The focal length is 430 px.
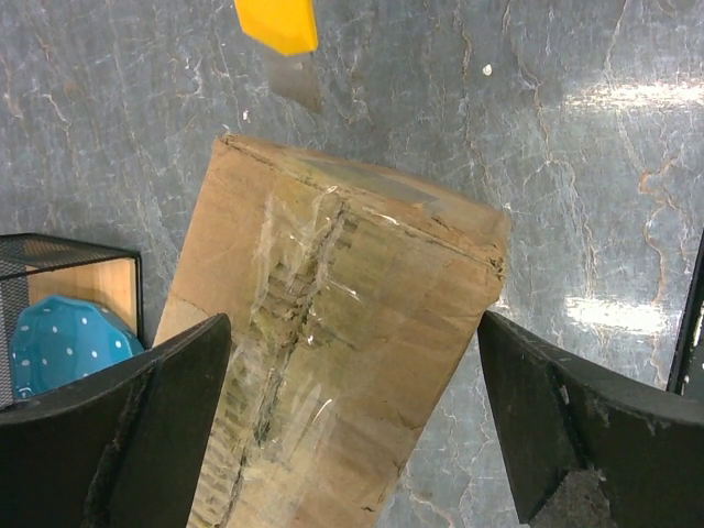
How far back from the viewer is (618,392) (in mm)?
80

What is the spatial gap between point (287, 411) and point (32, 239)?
46.8 centimetres

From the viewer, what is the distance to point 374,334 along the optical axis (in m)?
0.132

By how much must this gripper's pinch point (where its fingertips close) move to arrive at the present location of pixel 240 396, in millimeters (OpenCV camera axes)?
(-40, 28, 3)

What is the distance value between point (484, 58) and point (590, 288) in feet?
0.597

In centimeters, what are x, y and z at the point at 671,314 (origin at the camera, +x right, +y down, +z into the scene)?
(21.7, 3.3, 29.5)

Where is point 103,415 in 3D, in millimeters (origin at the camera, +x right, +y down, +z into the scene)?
(-45, 27, 76)

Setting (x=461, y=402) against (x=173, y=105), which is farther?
(x=173, y=105)

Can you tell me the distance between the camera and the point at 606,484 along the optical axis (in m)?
0.072

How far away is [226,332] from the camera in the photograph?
14.4 cm

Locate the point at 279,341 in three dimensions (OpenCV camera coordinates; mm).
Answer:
(-26, 25, 143)

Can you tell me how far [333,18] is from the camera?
337 mm

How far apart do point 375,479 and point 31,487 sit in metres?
0.102

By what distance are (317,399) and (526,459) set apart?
0.215 feet

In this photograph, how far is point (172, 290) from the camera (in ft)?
0.517

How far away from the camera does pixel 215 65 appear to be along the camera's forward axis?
1.243ft

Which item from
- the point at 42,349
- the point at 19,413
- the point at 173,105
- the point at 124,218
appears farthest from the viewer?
the point at 42,349

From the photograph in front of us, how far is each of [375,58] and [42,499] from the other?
0.337 m

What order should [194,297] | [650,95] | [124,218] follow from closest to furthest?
1. [194,297]
2. [650,95]
3. [124,218]

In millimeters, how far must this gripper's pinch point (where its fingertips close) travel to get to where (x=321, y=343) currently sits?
16

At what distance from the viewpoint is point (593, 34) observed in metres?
0.283

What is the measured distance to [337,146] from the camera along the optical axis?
0.355 metres

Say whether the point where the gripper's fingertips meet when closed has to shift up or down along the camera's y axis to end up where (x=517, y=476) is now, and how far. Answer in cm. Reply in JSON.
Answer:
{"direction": "down", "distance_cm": 3.7}

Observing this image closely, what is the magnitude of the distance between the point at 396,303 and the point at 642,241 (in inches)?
9.83

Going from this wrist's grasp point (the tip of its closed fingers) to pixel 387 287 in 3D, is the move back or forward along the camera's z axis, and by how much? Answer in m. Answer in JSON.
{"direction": "back", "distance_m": 0.022}

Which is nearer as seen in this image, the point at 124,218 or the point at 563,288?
the point at 563,288

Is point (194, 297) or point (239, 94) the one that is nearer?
point (194, 297)
